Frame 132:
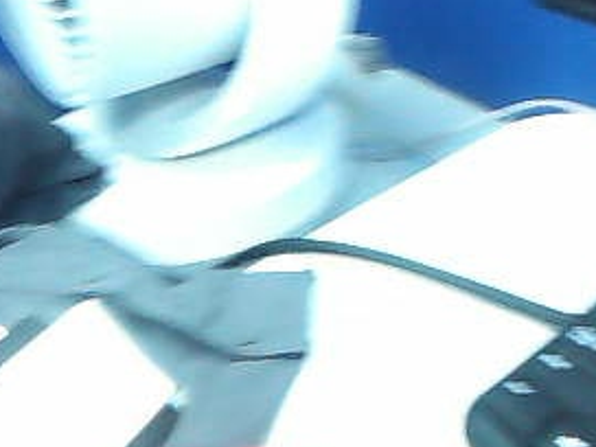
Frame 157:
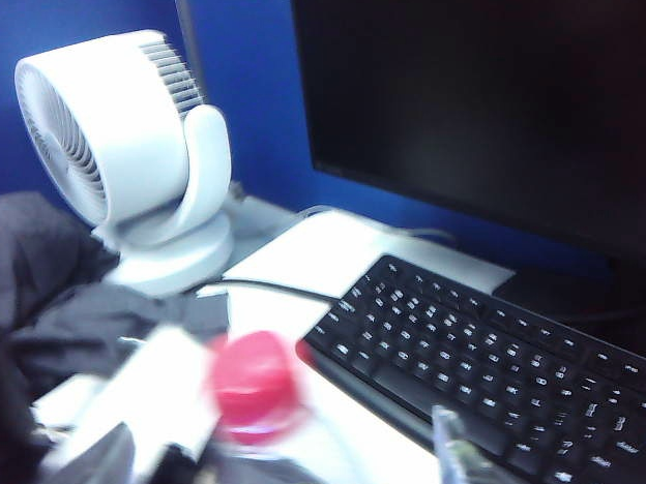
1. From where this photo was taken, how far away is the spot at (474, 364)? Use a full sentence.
The estimated depth of the spot at (474, 364) from the camera is 37.8 centimetres.
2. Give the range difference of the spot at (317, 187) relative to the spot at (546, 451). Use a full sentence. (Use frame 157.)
The difference in camera distance, the spot at (317, 187) minus the spot at (546, 451), is 37.4 centimetres.
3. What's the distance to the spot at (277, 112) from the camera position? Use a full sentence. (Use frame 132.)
Seen from the camera, the spot at (277, 112) lies at a depth of 56.8 centimetres.
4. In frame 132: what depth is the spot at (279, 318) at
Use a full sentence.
The camera's distance to the spot at (279, 318) comes out to 45.1 centimetres.
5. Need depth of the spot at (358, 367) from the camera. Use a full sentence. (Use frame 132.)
The spot at (358, 367) lies at roughly 43.5 centimetres from the camera.
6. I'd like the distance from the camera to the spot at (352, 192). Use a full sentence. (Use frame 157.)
The spot at (352, 192) is at a depth of 65.1 centimetres.
